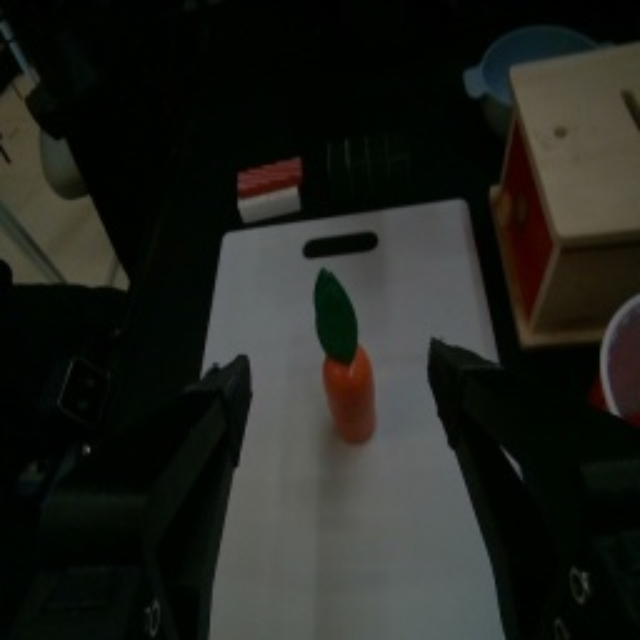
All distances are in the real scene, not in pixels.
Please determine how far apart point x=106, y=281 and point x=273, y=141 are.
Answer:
118.2 centimeters
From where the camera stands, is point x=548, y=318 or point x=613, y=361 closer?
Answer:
Point x=613, y=361
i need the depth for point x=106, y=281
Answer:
145.8 centimeters
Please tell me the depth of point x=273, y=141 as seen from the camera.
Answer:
54.1 centimeters
